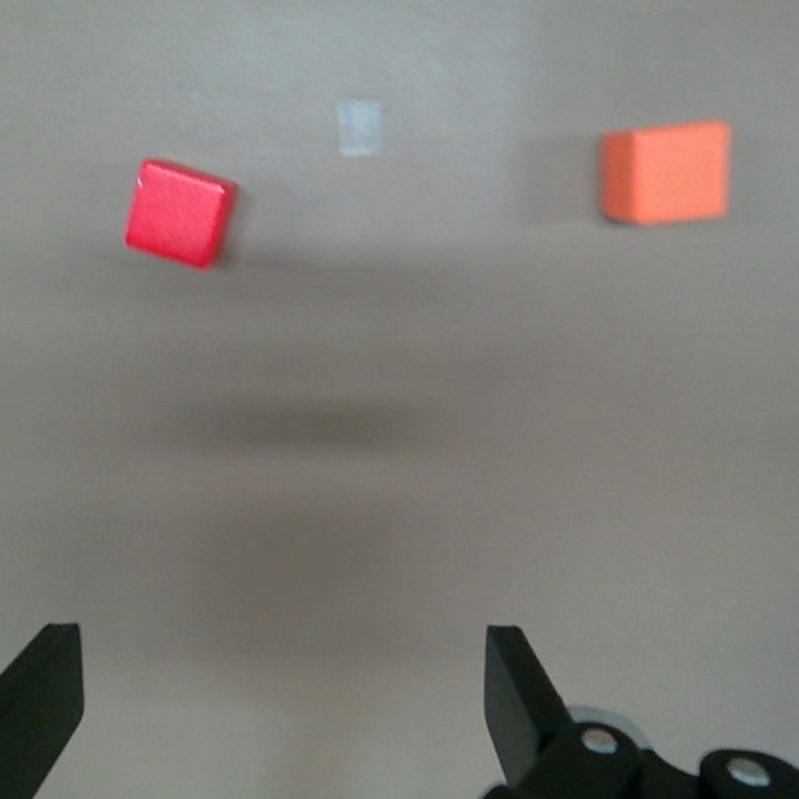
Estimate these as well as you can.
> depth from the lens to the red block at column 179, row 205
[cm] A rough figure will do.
It's about 39 centimeters away.
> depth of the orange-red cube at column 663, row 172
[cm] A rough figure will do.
It's about 38 centimeters away.
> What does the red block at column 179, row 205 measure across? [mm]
53 millimeters or so.
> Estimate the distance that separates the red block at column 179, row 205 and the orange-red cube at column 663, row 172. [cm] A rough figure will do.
About 27 centimeters, straight-line.
